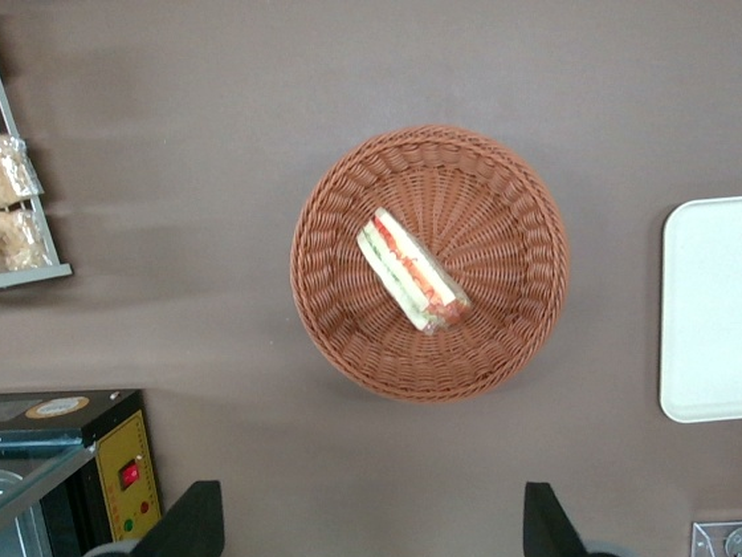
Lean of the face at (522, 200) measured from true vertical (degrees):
28
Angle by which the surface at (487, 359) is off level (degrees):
53
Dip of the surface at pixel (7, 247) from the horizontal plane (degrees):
15
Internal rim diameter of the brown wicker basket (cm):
27.3
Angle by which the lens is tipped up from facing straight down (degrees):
10
